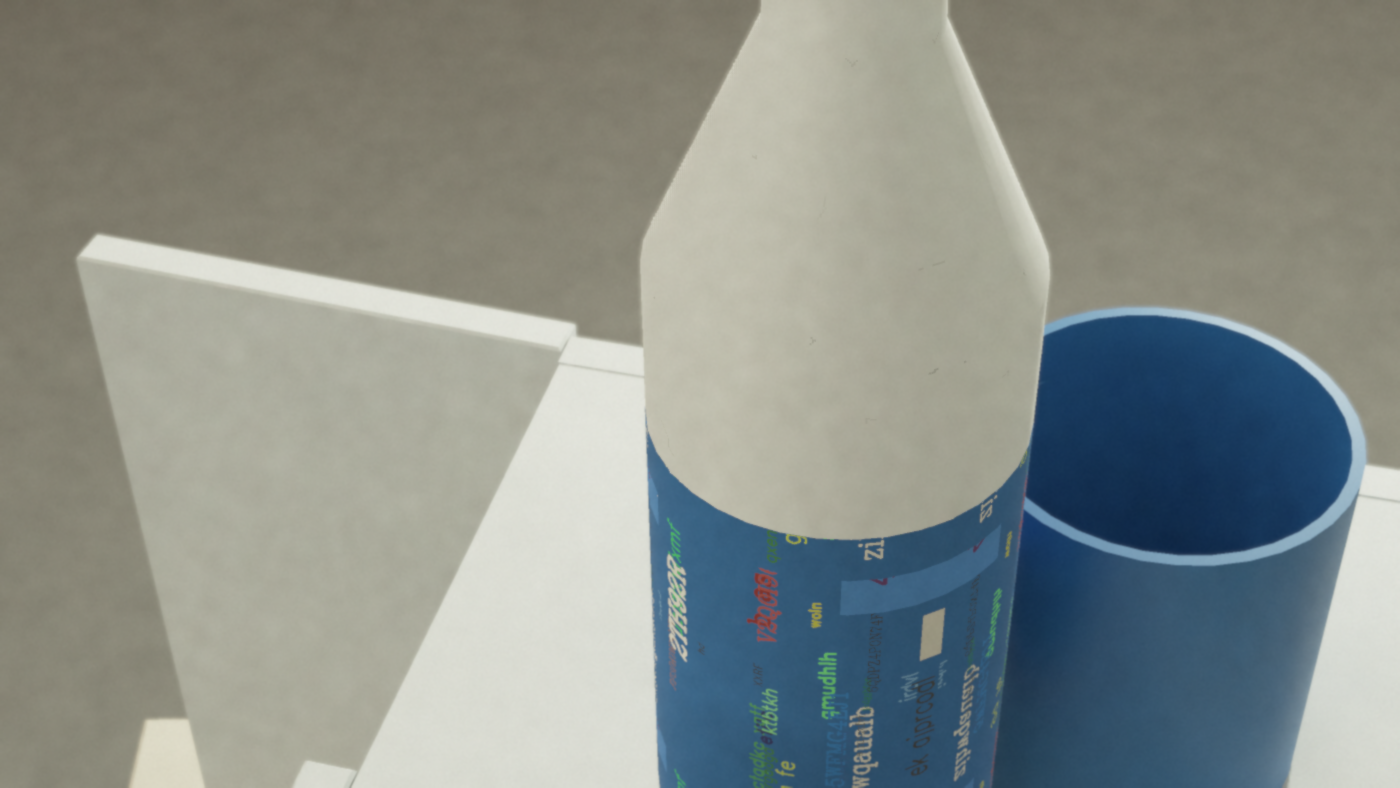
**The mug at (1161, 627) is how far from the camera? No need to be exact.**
approximately 48 centimetres

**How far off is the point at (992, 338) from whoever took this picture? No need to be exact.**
approximately 39 centimetres

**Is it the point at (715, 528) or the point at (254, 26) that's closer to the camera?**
the point at (715, 528)

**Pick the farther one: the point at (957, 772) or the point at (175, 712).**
the point at (175, 712)

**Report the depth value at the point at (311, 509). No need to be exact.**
approximately 77 centimetres

